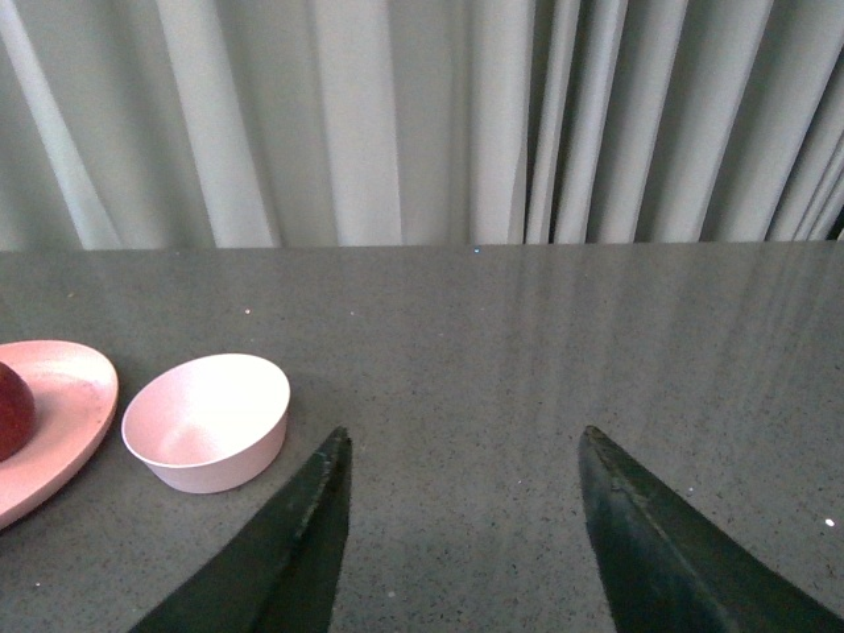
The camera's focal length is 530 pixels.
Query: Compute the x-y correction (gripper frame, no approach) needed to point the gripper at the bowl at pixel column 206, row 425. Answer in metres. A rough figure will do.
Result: left by 0.19 meters, down by 0.22 meters
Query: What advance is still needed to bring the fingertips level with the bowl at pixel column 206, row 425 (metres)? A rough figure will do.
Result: around 0.25 meters
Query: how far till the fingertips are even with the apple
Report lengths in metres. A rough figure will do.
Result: around 0.24 meters
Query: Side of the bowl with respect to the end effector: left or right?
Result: left
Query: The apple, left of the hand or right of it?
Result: left
